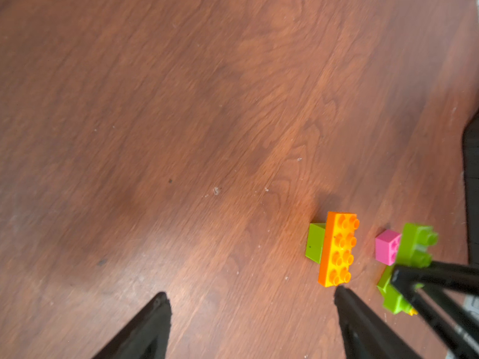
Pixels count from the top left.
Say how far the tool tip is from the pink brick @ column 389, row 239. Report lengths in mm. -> about 252 mm
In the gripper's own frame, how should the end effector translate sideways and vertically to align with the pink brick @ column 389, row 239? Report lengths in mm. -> right: 176 mm, down: 102 mm
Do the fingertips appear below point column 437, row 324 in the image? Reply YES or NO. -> NO
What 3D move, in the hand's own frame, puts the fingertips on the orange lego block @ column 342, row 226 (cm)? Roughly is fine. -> right: 8 cm, down: 3 cm, forward: 8 cm
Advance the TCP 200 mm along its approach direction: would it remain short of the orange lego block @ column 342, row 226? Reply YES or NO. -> NO
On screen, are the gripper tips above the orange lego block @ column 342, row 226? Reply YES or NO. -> NO
